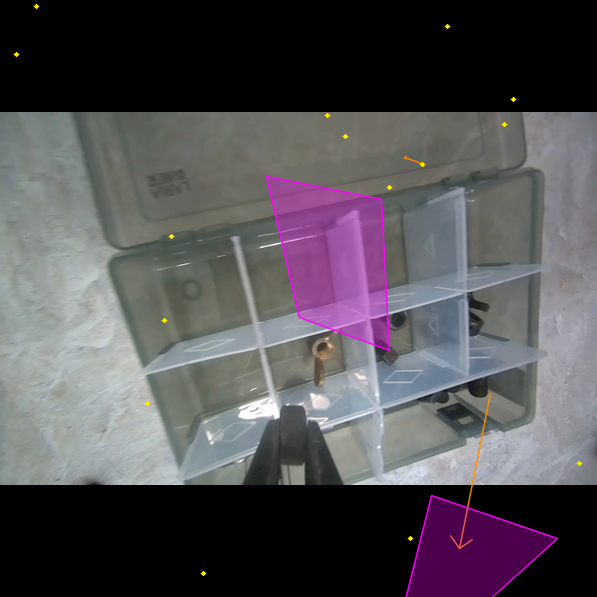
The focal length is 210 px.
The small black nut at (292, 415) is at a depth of 0.096m.
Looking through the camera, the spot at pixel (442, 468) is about 0.249m away.
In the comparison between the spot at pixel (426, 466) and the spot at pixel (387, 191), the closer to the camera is the spot at pixel (387, 191).
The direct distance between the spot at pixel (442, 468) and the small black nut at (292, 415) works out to 0.272m.
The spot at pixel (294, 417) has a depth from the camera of 0.096m.
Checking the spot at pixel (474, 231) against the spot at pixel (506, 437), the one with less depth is the spot at pixel (474, 231).
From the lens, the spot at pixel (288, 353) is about 0.194m away.
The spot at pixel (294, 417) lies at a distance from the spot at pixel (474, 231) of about 0.237m.
